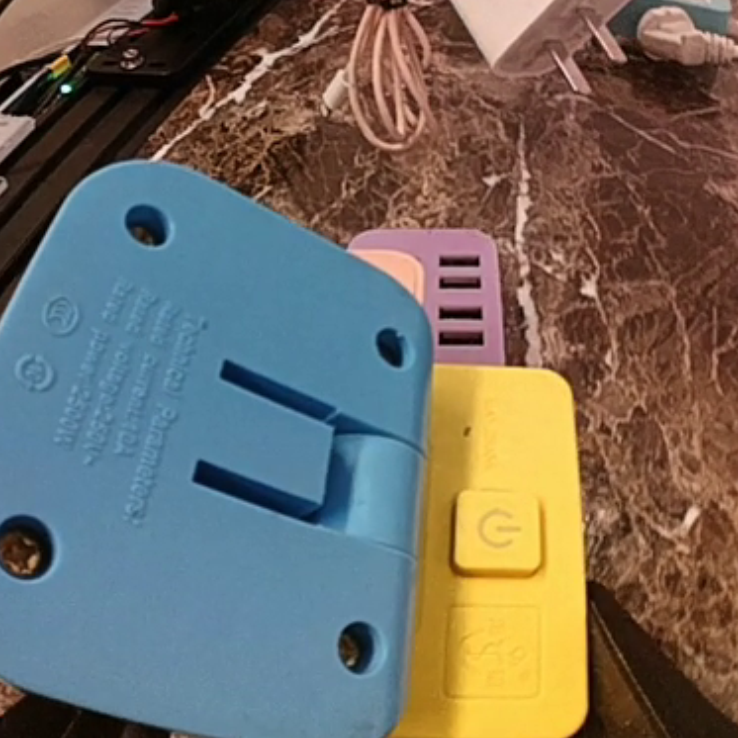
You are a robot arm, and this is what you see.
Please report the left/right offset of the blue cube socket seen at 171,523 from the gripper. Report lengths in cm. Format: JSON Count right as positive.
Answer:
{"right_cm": -1.9}
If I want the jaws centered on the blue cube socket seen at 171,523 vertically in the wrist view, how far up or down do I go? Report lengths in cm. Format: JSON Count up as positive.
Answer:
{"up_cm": 3.9}
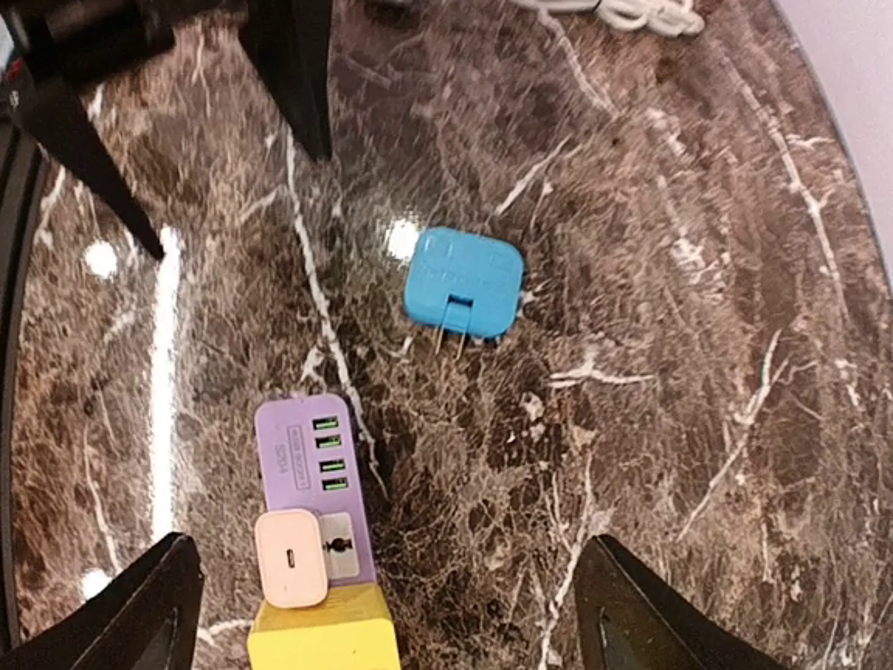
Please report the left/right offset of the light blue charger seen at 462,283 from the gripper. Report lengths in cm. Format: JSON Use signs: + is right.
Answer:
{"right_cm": 4.1}
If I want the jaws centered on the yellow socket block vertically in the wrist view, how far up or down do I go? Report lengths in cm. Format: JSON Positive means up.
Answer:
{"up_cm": -10.7}
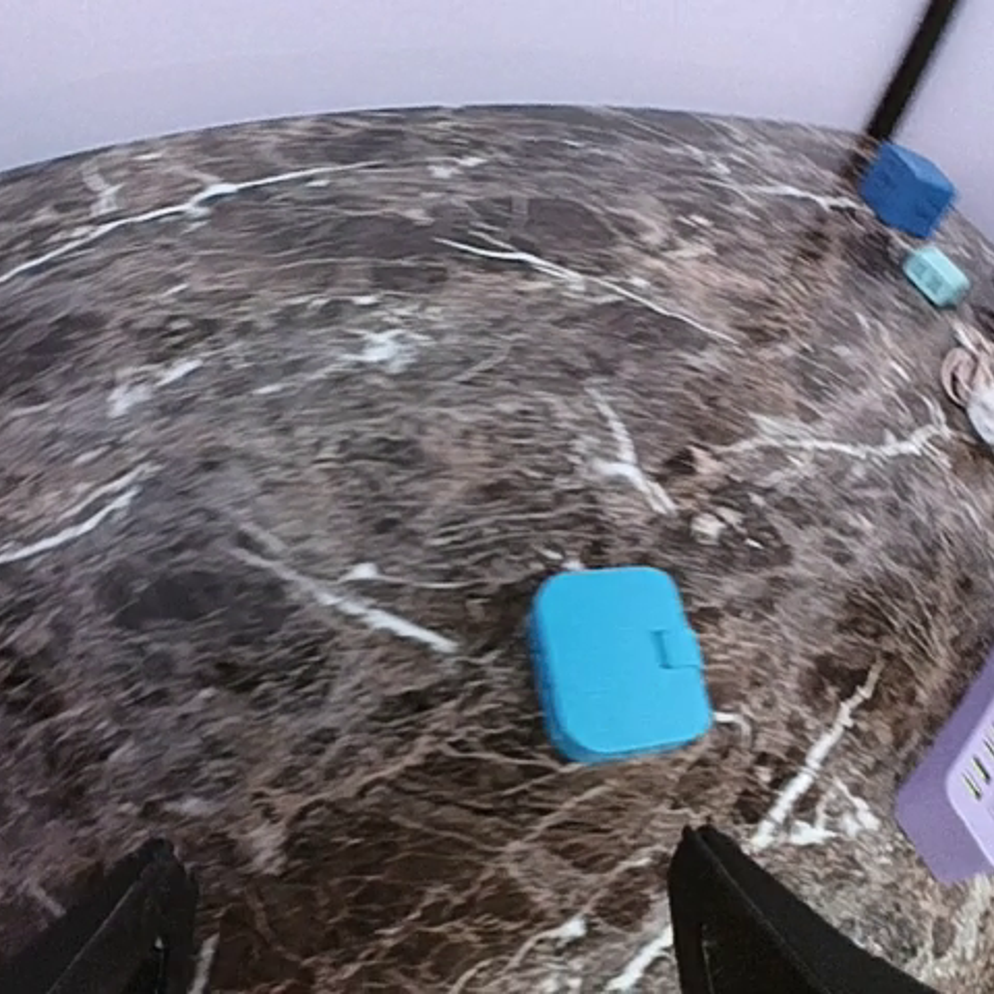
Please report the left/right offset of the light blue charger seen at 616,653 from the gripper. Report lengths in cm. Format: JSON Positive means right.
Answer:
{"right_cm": 6.2}
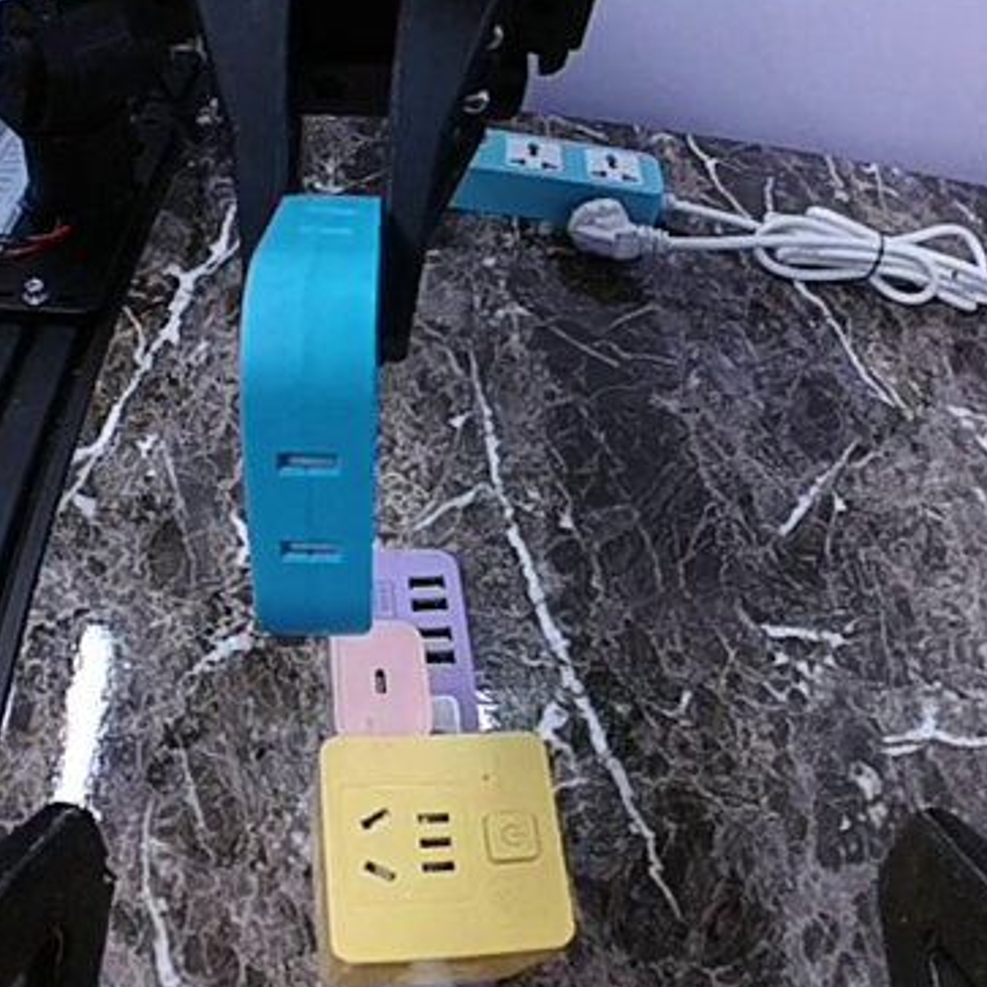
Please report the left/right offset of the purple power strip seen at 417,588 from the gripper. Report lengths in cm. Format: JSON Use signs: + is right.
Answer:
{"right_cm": -3.0}
